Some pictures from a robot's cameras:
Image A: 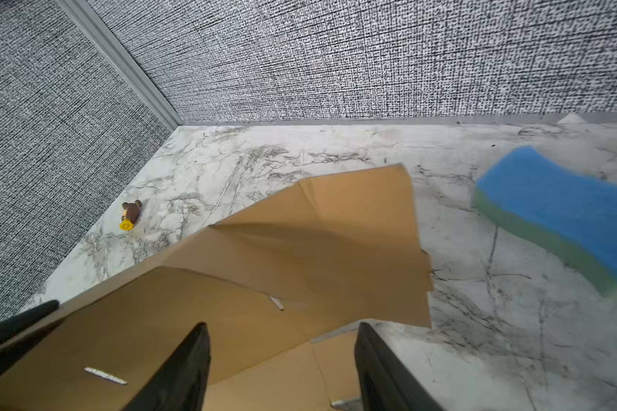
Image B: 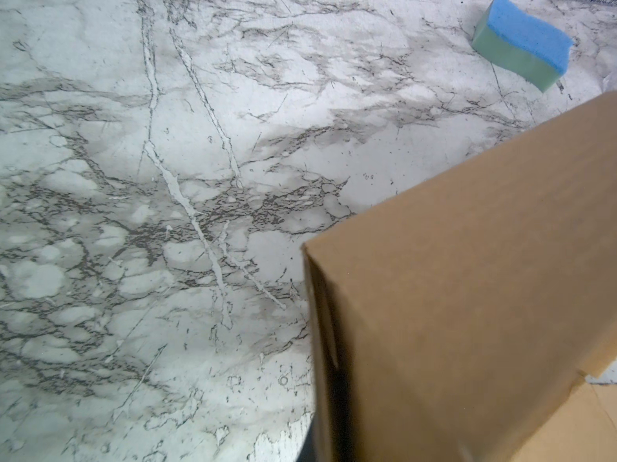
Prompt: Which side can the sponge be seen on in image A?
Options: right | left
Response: right

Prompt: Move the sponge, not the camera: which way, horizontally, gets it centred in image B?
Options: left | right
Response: left

